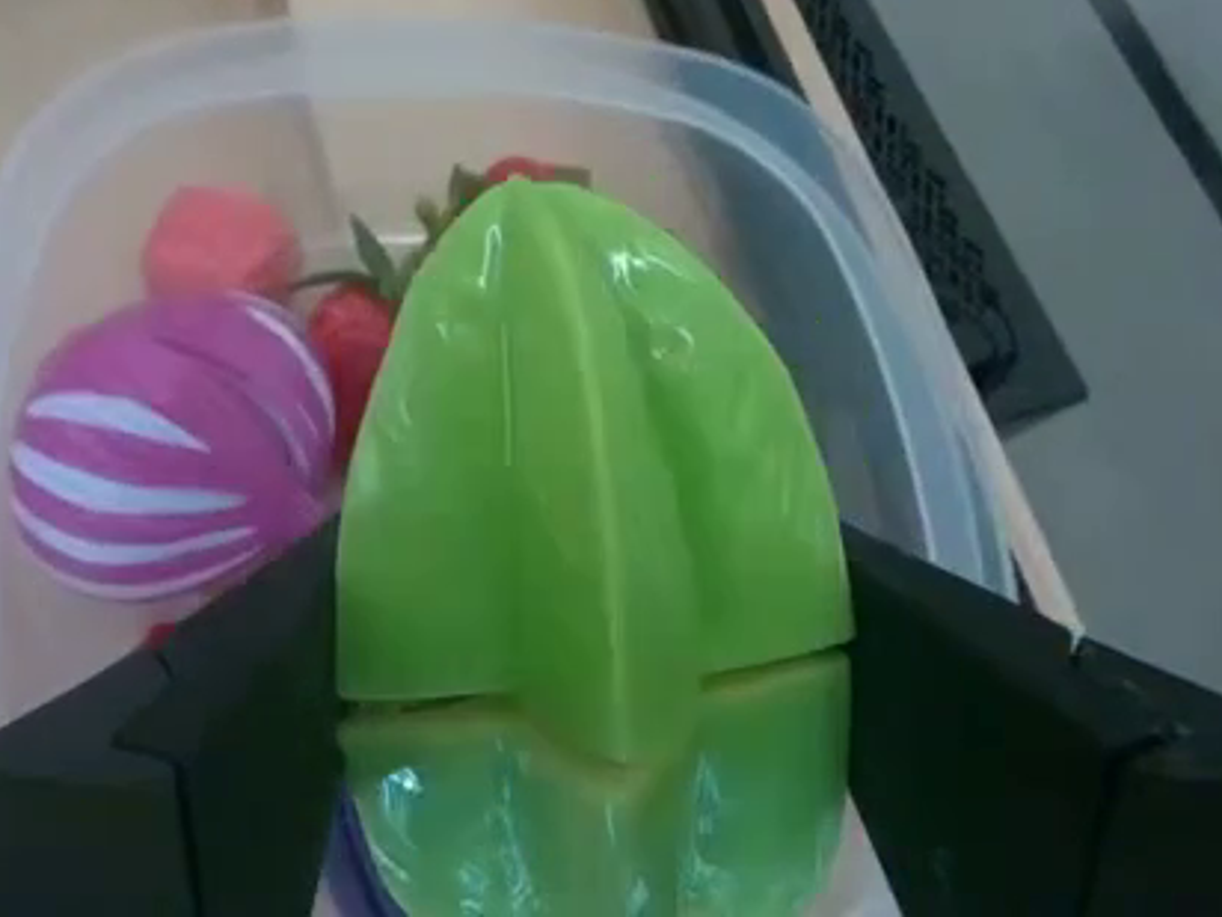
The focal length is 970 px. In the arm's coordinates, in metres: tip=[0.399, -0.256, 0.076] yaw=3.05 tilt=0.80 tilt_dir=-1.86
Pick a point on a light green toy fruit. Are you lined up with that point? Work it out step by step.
Light green toy fruit: at (591, 562)
Where the gripper would land, going straight down: (580, 554)
Offset right in the image ≈ -0.006 m
Offset up in the image ≈ -0.007 m
Image right, in the arm's axes = (cos(yaw), sin(yaw)) = (cos(3.05), sin(3.05)) = (-0.996, 0.091)
Image up, in the arm's axes = (-sin(yaw), cos(yaw)) = (-0.091, -0.996)
Move = offset right × image right + offset up × image up = -0.006 × (-0.996, 0.091) + (-0.007) × (-0.091, -0.996) = (0.007, 0.006) m
New position = tip + move = (0.399, -0.256) + (0.007, 0.006) = (0.406, -0.250) m
Length of the move = √(0.007² + 0.006²) = 0.009 m
Lined up (within 0.02 m)? 0.009 < 0.02, so yes
